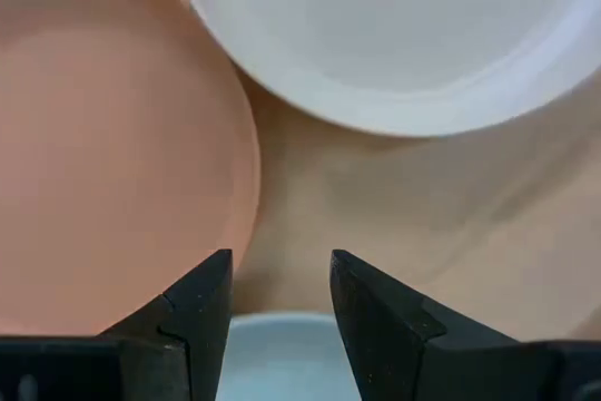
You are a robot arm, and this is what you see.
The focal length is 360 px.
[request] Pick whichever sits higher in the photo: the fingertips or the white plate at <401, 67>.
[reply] the white plate at <401, 67>
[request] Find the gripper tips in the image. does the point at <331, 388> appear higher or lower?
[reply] lower
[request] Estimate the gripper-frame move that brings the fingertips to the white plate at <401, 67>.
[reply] right by 5.8cm, up by 5.8cm, forward by 8.1cm
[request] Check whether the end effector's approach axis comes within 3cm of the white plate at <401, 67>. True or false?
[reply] false
